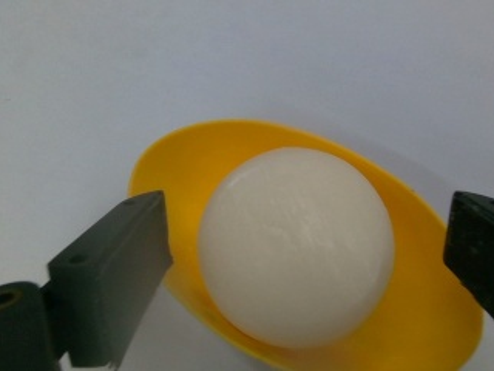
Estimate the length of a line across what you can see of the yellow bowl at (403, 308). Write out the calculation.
True size ≈ 12.3 cm
Edges: (133, 168), (477, 341)
Size in the image = √((477 − 133)² + (341 − 168)²) = 385 px
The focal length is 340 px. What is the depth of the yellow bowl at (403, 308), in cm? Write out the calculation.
Depth = focal length × true size / size in the image = 340 × 12.3 / 385 = 10.9 cm
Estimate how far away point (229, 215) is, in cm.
11.0
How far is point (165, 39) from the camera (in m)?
0.218
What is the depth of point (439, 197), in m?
0.167
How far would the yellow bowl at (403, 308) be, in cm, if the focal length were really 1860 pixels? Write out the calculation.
Depth = focal length × true size / size in the image = 1860 × 12.3 / 385 = 59.4 cm
